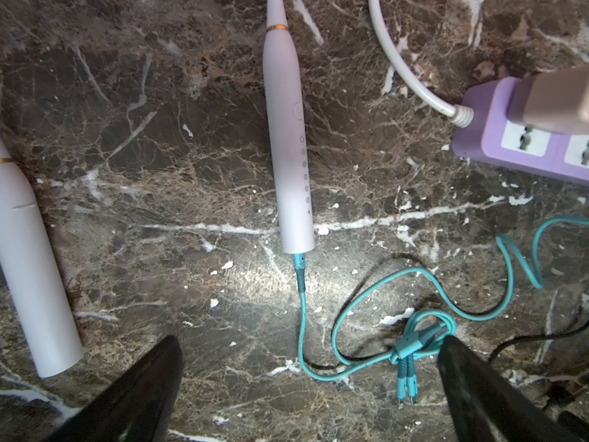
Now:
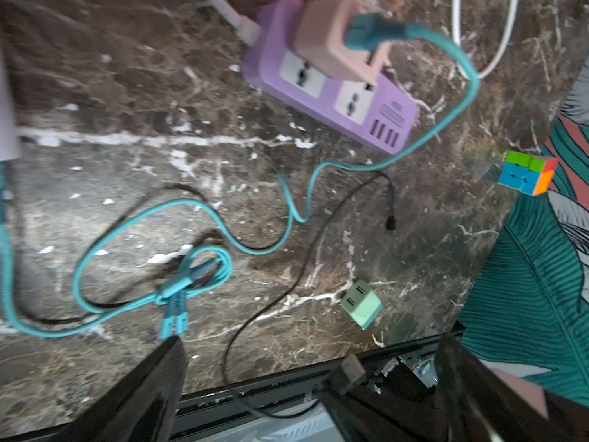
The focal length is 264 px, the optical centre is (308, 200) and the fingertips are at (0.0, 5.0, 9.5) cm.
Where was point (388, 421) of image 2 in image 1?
out of view
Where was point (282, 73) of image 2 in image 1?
[503, 143]
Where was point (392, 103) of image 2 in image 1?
out of view
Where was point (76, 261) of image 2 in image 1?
[334, 319]
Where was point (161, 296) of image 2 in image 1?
[397, 356]
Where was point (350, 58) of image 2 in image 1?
out of view
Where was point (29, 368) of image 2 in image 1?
[303, 402]
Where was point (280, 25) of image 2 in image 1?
[499, 103]
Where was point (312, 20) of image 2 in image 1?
[549, 93]
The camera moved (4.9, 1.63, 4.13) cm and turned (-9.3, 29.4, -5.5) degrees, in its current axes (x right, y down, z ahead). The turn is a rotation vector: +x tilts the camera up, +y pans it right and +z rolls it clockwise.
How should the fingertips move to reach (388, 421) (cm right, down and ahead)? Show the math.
Same point in image 1: out of view, so can't triangulate
Depth by eye ≈ 15.0 cm
Right of the camera ≈ 4.6 cm
Down from the camera ≈ 11.8 cm
From the fingertips = (right, down, depth) − fingertips = (4.6, 11.8, 15.0) − (0.0, 5.0, 9.5) = (4.6, 6.8, 5.5) cm
Between the fingers? no
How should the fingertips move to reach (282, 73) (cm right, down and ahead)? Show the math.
Same point in image 1: (503, 143)
Lens distortion: small
Corrected for the turn = (503, 143) rotated by (9.3, -29.4, 5.5) degrees = (350, 122)
Parallax in x = 350 − 282 = 68 px
Pixels from centre = 350 − 308 = 42 px
Depth = (focal length × move right − pixels from centre × move ahead) / parallax = (264 × 4.9 − 42 × 4.13) / 68 = (1293.6 − 173.46) / 68 = 1120.14 / 68 = 16.5 cm
Right of the camera ≈ -1.6 cm
Down from the camera ≈ -7.4 cm
From the fingertips = (right, down, depth) − fingertips = (-1.6, -7.4, 16.5) − (0.0, 5.0, 9.5) = (-1.6, -12.4, 7.0) cm
Between the fingers? no
